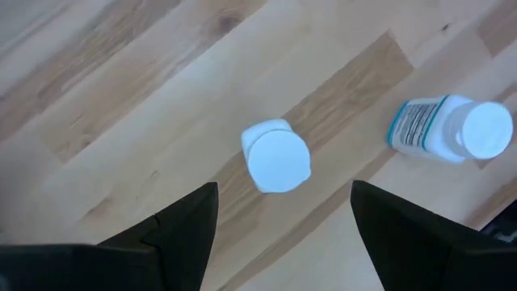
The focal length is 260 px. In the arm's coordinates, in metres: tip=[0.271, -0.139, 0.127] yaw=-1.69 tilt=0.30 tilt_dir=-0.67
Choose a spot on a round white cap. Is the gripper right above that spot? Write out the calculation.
Round white cap: at (279, 156)
Going straight down, the gripper lands at: (263, 171)
Gap right in the image: about 0.010 m
Gap up in the image: about 0.009 m
Image right, in the arm's axes = (cos(yaw), sin(yaw)) = (cos(-1.69), sin(-1.69)) = (-0.119, -0.993)
Image up, in the arm's axes = (-sin(yaw), cos(yaw)) = (0.993, -0.119)
Move = gap right * image right + gap up * image up = 0.010 * (-0.119, -0.993) + 0.009 * (0.993, -0.119) = (0.008, -0.011) m
New position = tip + move = (0.271, -0.139) + (0.008, -0.011) = (0.279, -0.150) m
Length of the move = sqrt(0.008^2 + (-0.011)^2) = 0.014 m
Lined up (within 0.02 m)? 0.014 < 0.02, so yes
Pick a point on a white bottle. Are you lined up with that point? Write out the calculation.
White bottle: at (451, 128)
Going straight down, the gripper lands at: (263, 171)
Gap right in the image: about 0.138 m
Gap up in the image: about 0.025 m
Image right, in the arm's axes = (cos(yaw), sin(yaw)) = (cos(-1.69), sin(-1.69)) = (-0.119, -0.993)
Image up, in the arm's axes = (-sin(yaw), cos(yaw)) = (0.993, -0.119)
Move = gap right * image right + gap up * image up = 0.138 * (-0.119, -0.993) + 0.025 * (0.993, -0.119) = (0.008, -0.140) m
New position = tip + move = (0.271, -0.139) + (0.008, -0.140) = (0.279, -0.279) m
Length of the move = sqrt(0.008^2 + (-0.140)^2) = 0.140 m
Lined up (within 0.02 m)? 0.140 >= 0.02, so no
